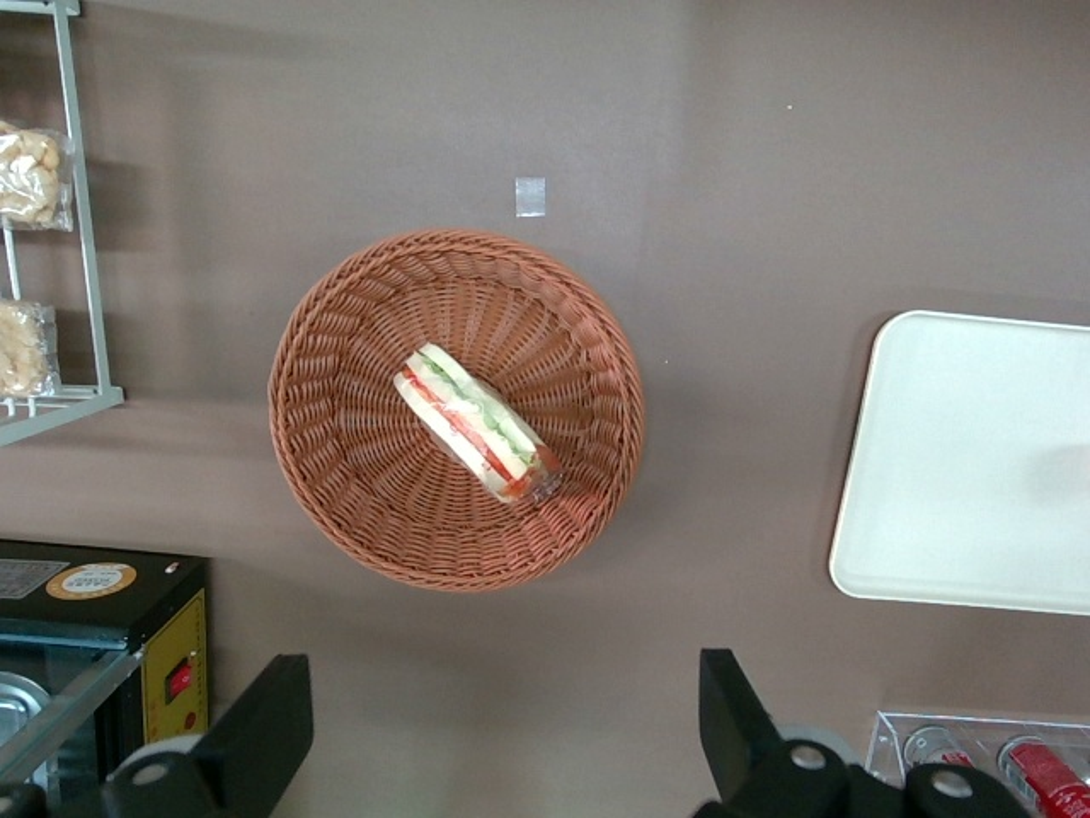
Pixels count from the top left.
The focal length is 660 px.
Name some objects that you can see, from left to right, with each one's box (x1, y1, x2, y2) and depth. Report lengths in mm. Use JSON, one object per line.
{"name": "grey metal rack", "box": [0, 0, 124, 445], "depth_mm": 517}
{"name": "packaged bread", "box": [0, 121, 73, 230], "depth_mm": 459}
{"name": "packaged bread", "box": [0, 300, 60, 397], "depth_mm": 464}
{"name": "black and yellow machine", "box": [0, 540, 209, 804], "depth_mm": 489}
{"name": "brown wicker basket", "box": [269, 230, 644, 591], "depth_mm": 571}
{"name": "wrapped sandwich", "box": [393, 344, 560, 503], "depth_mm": 483}
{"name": "white plastic tray", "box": [829, 312, 1090, 615], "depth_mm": 588}
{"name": "clear plastic container", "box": [865, 711, 1090, 815], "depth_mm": 639}
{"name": "red soda can", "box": [903, 726, 974, 769], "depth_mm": 632}

